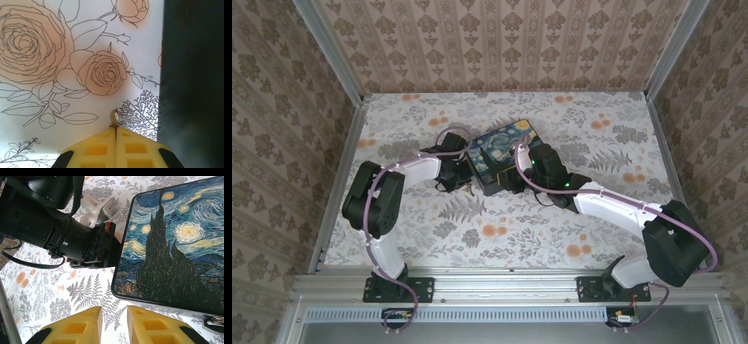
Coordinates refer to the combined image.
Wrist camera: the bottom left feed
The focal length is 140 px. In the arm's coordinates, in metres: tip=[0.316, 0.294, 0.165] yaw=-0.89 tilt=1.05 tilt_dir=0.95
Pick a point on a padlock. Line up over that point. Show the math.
Padlock: at (214, 321)
Where the gripper would land: (140, 322)
Offset right in the image ≈ 0.070 m
Offset up in the image ≈ -0.001 m
Image right, in the arm's axes = (cos(yaw), sin(yaw)) = (cos(-0.89), sin(-0.89)) = (0.629, -0.777)
Image up, in the arm's axes = (-sin(yaw), cos(yaw)) = (0.777, 0.629)
Move = offset right * image right + offset up * image up = 0.070 * (0.629, -0.777) + (-0.001) * (0.777, 0.629) = (0.043, -0.055) m
New position = tip + move = (0.316, 0.294) + (0.043, -0.055) = (0.359, 0.239) m
Distance to move = sqrt(0.043^2 + (-0.055)^2) = 0.070 m
Lined up already (within 0.02 m)? 0.070 >= 0.02, so no
